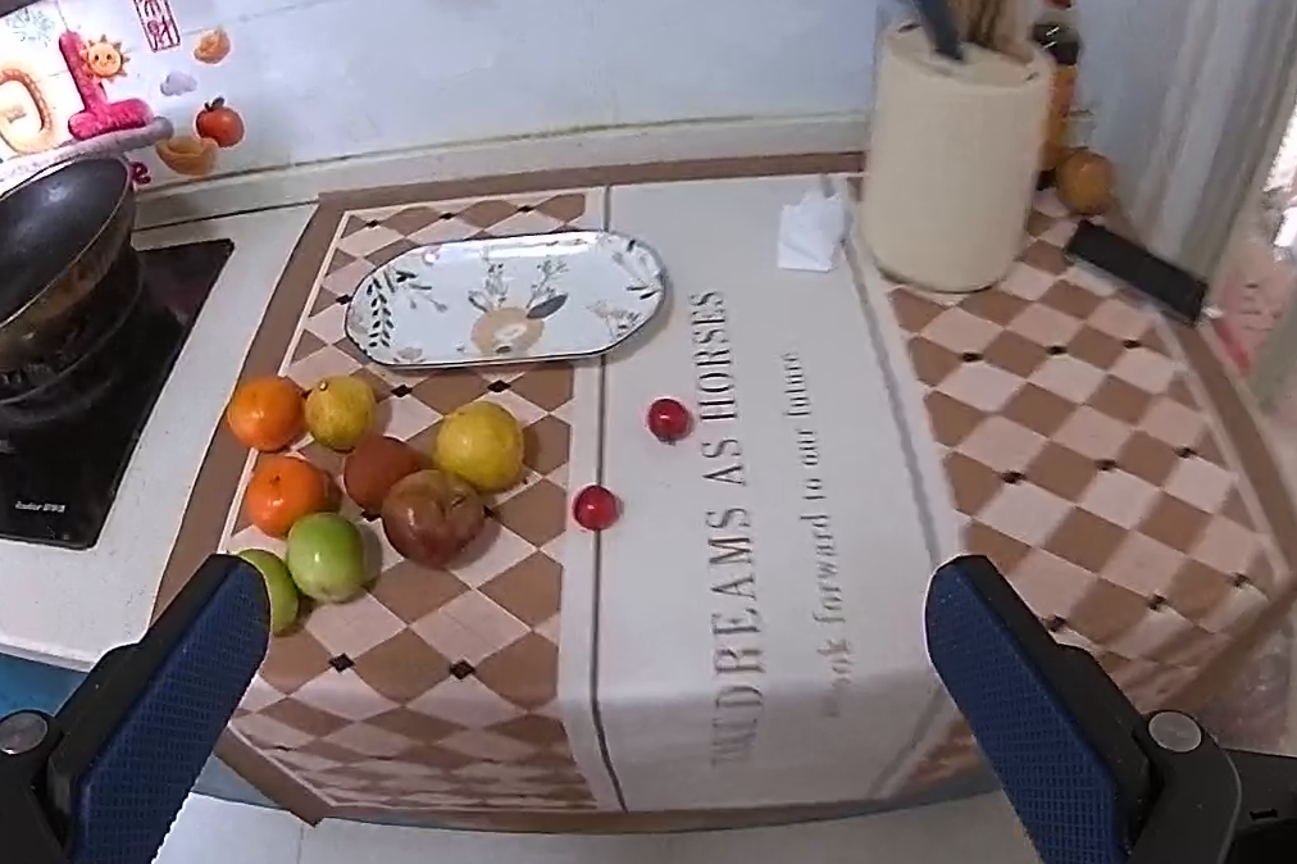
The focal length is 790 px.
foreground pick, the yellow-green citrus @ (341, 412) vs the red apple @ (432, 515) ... red apple
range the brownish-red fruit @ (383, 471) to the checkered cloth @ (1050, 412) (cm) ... 51
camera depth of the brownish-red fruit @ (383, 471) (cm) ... 54
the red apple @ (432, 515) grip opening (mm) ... 63
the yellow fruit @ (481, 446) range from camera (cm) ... 54
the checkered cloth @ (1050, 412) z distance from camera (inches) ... 22
